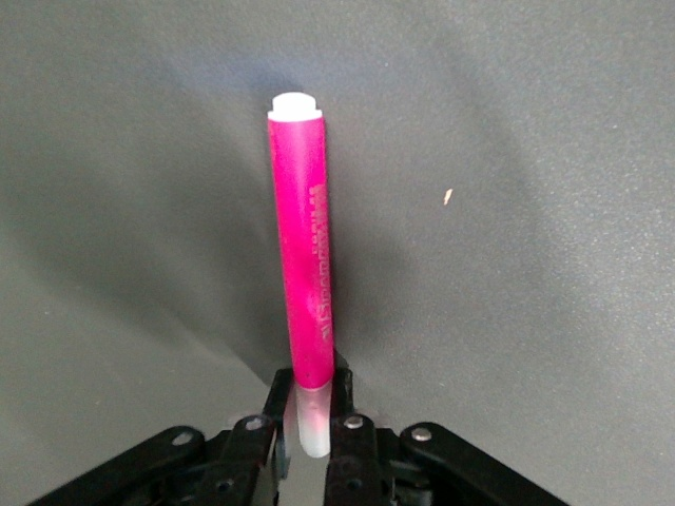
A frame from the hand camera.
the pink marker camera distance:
0.109 m
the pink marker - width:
0.015 m
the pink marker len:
0.099 m
